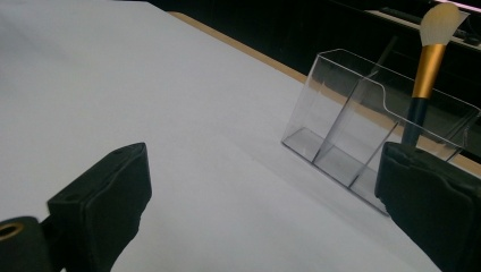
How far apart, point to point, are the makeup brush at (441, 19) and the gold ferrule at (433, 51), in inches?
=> 1.0 inches.
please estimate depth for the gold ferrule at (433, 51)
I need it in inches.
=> 8.1 inches.
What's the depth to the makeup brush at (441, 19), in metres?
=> 0.200 metres.
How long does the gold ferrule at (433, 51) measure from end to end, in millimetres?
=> 45 millimetres.
